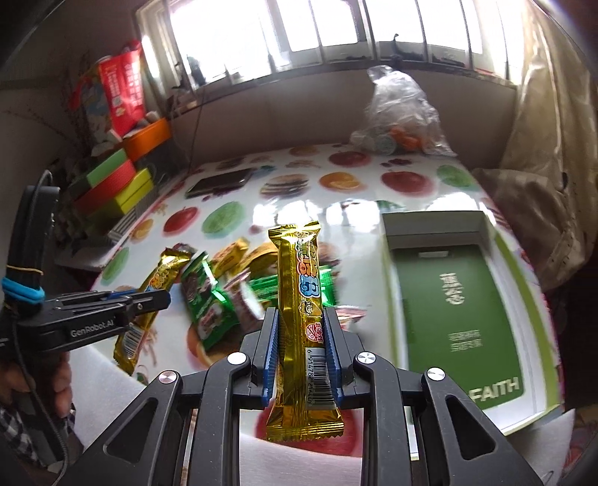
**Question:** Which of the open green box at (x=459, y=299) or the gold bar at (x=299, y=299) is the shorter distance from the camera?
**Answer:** the gold bar

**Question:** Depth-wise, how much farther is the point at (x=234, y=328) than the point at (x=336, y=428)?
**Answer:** ~14 centimetres

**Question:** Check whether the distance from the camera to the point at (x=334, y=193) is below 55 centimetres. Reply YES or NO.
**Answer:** YES

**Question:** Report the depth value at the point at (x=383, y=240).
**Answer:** ~22 centimetres

